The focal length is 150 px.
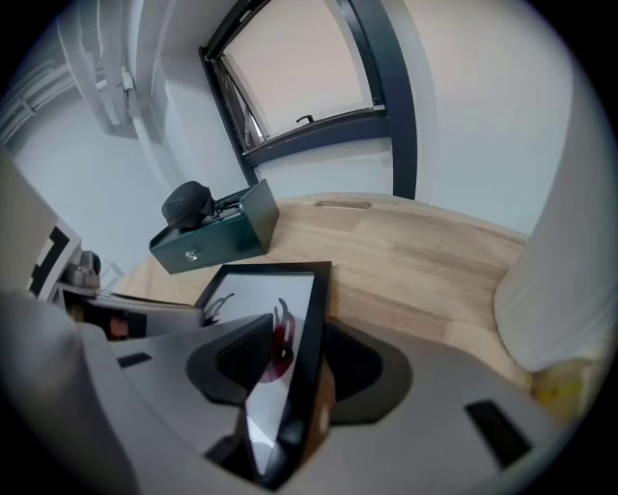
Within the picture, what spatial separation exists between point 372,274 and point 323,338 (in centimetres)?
7.5

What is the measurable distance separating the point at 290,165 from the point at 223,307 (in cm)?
78.4

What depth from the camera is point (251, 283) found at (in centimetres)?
15.4

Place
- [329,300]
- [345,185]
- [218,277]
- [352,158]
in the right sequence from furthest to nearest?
[345,185], [352,158], [218,277], [329,300]

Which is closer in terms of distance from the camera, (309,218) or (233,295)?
(233,295)

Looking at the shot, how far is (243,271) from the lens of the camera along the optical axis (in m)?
0.172

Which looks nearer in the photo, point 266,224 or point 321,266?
point 321,266

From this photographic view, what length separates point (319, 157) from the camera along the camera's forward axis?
59.9 centimetres

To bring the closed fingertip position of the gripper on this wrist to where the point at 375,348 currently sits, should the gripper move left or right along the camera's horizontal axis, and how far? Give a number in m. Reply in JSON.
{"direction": "right", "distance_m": 0.042}

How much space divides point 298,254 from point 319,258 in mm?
29

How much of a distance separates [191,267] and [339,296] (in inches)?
9.94

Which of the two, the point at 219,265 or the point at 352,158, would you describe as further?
the point at 352,158

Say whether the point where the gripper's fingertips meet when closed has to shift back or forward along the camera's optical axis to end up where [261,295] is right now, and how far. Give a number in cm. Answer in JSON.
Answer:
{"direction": "forward", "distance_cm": 3.1}

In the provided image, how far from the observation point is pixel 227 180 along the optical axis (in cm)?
81.4

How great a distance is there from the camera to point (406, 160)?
34.7cm

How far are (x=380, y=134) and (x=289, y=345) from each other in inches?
22.54

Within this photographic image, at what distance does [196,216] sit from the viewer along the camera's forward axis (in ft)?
0.537

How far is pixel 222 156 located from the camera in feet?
2.444

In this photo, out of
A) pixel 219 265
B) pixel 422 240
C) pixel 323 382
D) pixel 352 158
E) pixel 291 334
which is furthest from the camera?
pixel 352 158

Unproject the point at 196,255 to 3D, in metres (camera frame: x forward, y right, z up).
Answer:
(0.204, -0.171, -0.013)

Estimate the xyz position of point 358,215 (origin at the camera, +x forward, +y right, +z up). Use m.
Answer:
(0.222, 0.090, 0.052)

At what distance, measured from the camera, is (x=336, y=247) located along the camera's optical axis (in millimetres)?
177

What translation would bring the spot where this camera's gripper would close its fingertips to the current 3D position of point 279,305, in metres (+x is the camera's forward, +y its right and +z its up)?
(0.017, -0.014, 0.002)

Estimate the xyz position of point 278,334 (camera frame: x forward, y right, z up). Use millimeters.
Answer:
(105, -19, -68)

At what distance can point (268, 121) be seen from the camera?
29.12 inches

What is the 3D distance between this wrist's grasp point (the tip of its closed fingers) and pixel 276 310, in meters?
0.020

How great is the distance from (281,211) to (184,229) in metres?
0.198
